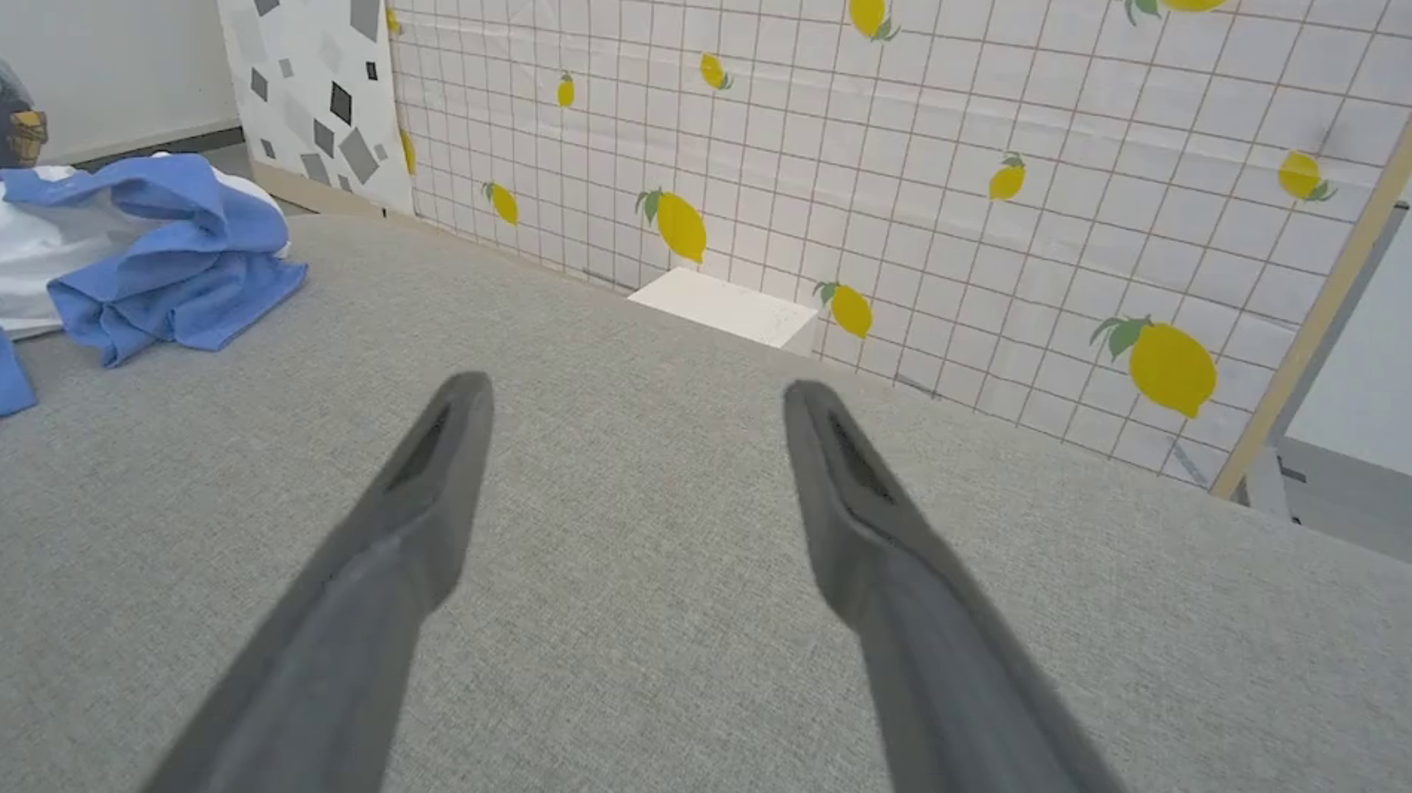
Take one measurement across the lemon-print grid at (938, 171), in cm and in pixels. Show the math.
Physical size ~ 119.7 cm
Endpoints: (408, 125), (1358, 208)
Apparent size = sqrt((1358 - 408)**2 + (208 - 125)**2) = 954 px
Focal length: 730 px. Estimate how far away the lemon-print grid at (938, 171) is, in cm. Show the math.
Distance from the camera = focal length * physical size / apparent size = 730 * 119.7 / 954 = 91.6 cm
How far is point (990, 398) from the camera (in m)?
0.847
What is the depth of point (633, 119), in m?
0.989
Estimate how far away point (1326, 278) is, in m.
0.623
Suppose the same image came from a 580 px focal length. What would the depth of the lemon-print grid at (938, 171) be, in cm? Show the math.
Distance from the camera = focal length * physical size / apparent size = 580 * 119.7 / 954 = 72.8 cm
